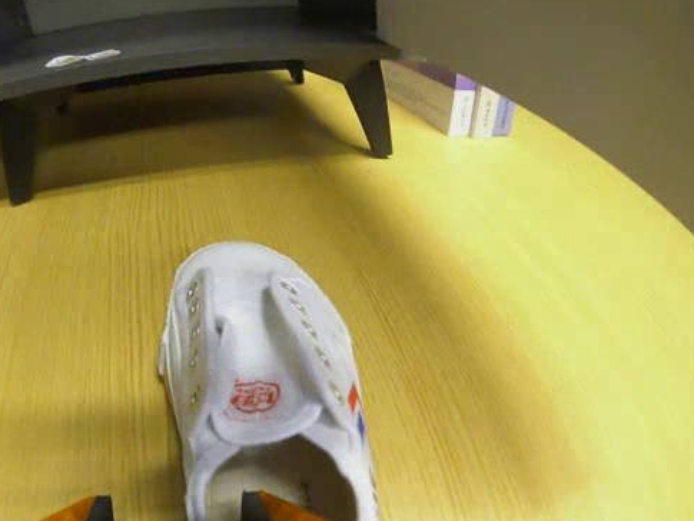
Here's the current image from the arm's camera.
Question: Tell me the distance from the camera to the surface at 142,474.
Answer: approx. 16.7 cm

Question: What depth does the camera see the surface at 159,351 at?
Answer: approx. 21.0 cm

Question: depth from camera for the surface at 186,92
Answer: approx. 56.3 cm

Question: I need to know which of the surface at 351,269 and the surface at 49,315 is farther from the camera.
Answer: the surface at 351,269

Question: Estimate the true distance between the surface at 142,474 and the surface at 159,351.
Answer: approx. 7.1 cm

